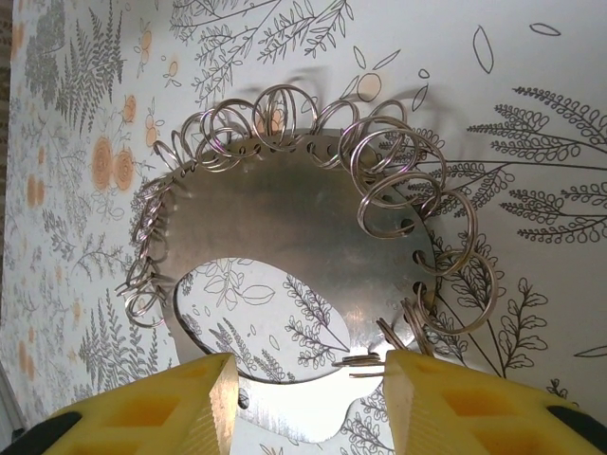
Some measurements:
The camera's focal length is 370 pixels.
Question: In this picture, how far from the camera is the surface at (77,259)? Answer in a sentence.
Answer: The distance from the camera to the surface at (77,259) is 12.2 in.

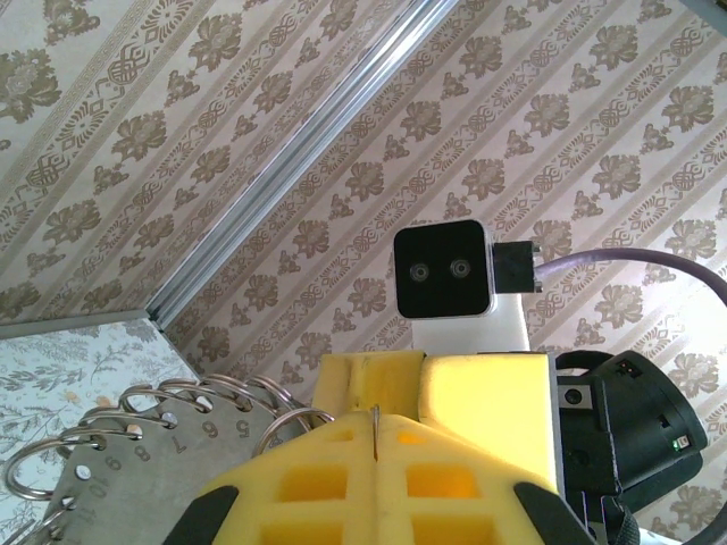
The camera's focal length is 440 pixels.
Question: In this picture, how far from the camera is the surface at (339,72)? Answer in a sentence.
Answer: The distance from the camera to the surface at (339,72) is 27.3 in.

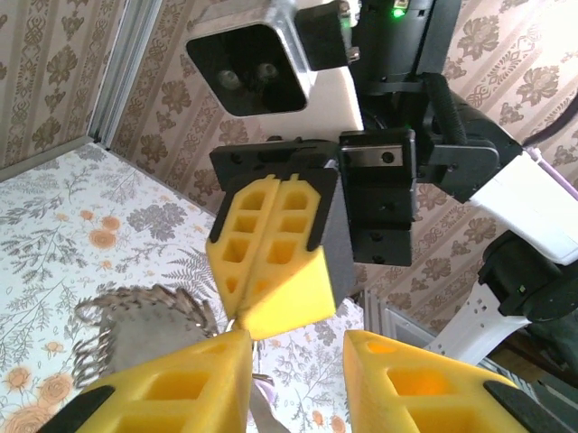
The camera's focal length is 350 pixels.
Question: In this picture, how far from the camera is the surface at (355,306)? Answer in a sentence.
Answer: The distance from the camera to the surface at (355,306) is 32.3 in.

